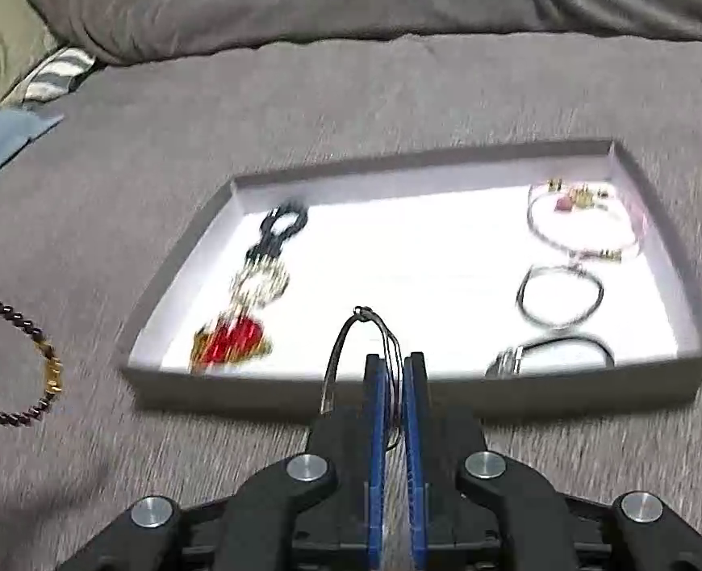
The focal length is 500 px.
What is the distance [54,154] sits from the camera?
63.0 centimetres

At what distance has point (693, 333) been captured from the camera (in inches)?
7.34

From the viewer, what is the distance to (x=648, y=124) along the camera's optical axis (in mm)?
368

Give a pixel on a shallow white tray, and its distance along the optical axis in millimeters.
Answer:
(449, 259), 295 millimeters

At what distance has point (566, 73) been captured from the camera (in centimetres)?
47.7

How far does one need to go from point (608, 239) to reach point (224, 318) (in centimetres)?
24.0

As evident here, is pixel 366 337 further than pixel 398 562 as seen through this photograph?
Yes

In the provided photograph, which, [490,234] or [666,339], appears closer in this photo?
[666,339]

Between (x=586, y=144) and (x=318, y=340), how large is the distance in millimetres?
219

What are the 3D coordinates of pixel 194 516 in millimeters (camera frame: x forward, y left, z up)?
(75, 27, -39)

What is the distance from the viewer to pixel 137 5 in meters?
0.89

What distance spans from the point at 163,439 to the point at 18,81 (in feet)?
3.55

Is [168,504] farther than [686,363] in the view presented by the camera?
No

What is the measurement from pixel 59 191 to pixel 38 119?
1.206 ft

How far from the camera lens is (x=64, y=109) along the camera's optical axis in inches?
31.63

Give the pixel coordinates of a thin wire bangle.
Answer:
(351, 338)

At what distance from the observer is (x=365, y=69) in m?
0.59

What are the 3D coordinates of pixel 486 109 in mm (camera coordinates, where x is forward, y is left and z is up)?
(441, -129, 168)

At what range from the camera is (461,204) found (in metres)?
0.33
